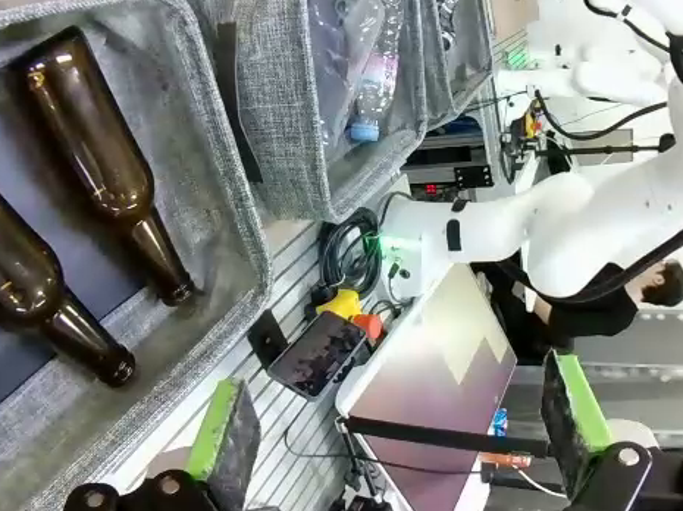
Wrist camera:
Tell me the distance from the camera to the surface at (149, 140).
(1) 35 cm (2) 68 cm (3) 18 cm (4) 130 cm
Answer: (1) 35 cm
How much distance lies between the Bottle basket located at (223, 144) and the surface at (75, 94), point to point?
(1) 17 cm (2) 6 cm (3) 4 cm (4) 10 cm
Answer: (4) 10 cm
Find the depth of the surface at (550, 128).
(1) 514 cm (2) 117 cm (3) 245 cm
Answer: (3) 245 cm
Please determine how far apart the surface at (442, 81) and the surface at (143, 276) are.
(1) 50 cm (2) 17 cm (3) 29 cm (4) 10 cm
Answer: (1) 50 cm
